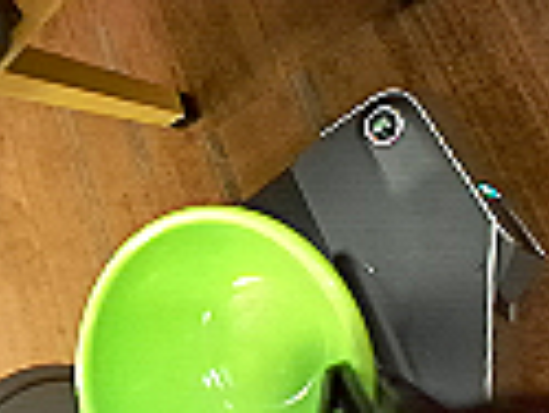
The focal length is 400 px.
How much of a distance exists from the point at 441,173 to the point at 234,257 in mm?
427

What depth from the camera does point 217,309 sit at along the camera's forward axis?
0.17 meters

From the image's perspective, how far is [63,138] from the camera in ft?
5.03

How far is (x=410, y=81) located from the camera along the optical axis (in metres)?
0.81

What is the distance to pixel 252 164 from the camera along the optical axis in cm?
105.3

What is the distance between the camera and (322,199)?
62.1 cm

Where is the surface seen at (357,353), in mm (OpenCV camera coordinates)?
(26, 46, 123)

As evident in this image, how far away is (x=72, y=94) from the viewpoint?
2.824 feet

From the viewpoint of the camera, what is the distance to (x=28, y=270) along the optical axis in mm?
1728

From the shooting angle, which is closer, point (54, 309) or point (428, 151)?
point (428, 151)

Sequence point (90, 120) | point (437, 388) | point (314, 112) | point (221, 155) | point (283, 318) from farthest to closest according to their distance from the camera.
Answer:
point (90, 120)
point (221, 155)
point (314, 112)
point (437, 388)
point (283, 318)

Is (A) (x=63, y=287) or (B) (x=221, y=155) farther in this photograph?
(A) (x=63, y=287)

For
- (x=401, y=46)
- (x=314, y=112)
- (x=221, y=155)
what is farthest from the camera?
(x=221, y=155)

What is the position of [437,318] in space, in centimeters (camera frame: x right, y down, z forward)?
(21.2, 14.7, 50.6)

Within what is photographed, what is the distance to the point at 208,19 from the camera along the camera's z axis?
1116 mm

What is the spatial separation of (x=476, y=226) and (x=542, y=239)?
0.32 meters

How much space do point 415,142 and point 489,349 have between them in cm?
27.9

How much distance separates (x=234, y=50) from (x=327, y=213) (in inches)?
25.61

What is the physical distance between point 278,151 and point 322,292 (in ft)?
2.90

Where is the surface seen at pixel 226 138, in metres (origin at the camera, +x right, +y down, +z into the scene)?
(-0.131, -0.187, 1.099)

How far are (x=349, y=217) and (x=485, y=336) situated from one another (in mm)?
237

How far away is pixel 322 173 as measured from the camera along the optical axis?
24.45 inches
